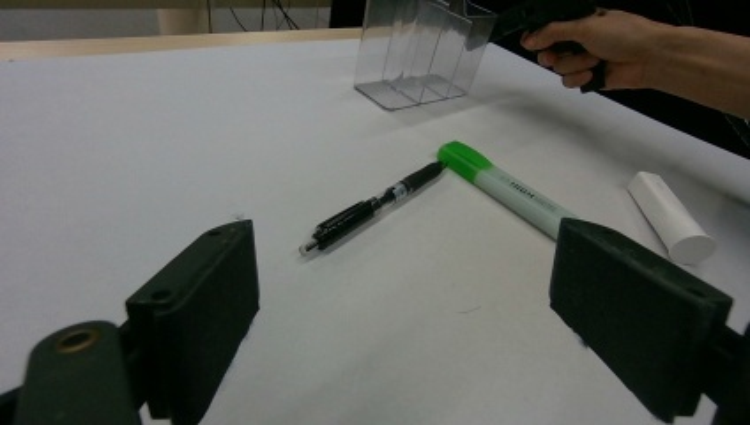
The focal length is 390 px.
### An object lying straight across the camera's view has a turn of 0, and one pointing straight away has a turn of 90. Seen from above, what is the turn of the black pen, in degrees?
About 48 degrees

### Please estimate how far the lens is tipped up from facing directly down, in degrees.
About 50 degrees

